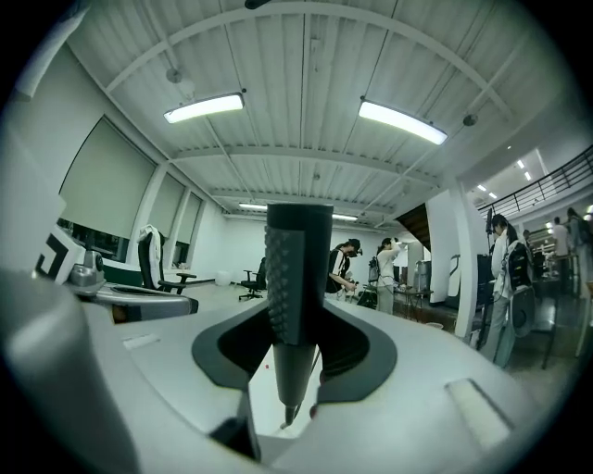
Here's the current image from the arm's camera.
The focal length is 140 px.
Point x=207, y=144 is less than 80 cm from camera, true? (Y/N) N
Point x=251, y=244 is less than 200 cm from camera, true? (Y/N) N
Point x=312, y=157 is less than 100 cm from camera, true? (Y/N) N
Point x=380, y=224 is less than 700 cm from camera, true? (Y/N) Y
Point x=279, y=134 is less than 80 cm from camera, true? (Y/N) N
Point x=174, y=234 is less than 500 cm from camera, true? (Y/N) Y
